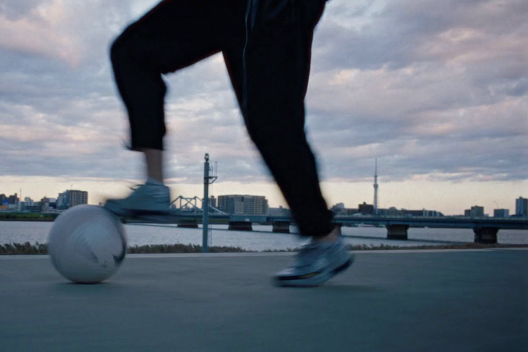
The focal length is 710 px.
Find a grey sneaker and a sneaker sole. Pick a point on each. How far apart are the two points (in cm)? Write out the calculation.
Grey sneaker: pixel (316, 265), depth ≈ 203.8 cm
Sneaker sole: pixel (311, 277), depth ≈ 202.9 cm
Difference across the image ≈ 3.7 cm
Depth difference = 203.8 − 202.9 = 0.9 cm
Straight-line distance = √(difference across the image² + depth difference²) = √(3.7² + 0.9²) = 3.8 cm
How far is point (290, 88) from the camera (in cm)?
194.2
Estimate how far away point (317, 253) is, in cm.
204.9
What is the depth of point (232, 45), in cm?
216.5
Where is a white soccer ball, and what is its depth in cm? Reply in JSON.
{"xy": [86, 244], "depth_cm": 210.9}
